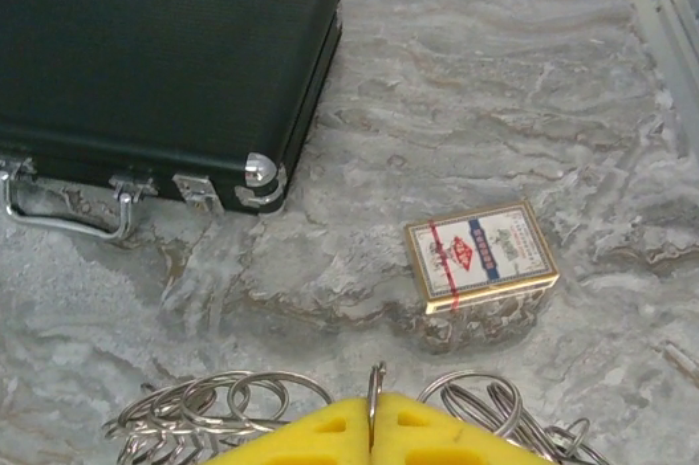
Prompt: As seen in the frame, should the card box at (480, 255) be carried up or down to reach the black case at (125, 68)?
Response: up

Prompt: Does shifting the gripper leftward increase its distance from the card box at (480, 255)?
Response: yes

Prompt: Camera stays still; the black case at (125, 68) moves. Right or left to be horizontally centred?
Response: right

